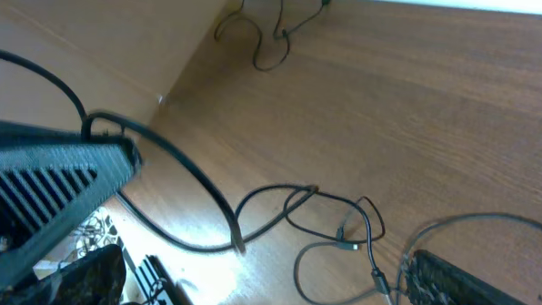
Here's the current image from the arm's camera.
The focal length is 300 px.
What's the distance from my viewpoint to the surface at column 382, row 27? Tell me briefly.
=> It's about 22.4 inches away.
Please report the distance between the lens and the surface at column 394, row 126. Tell me briefly.
=> Roughly 19.2 inches.
Find the difference in distance from the camera, the surface at column 47, row 8 versus the surface at column 56, row 195. Tell me briefly.
=> by 22.0 inches
What distance is the surface at column 498, row 19 from the camera at? Tell me briefly.
=> Somewhere near 17.9 inches.
The surface at column 112, row 81 is how far from the camera? Tell me briefly.
=> Close to 32.7 inches.
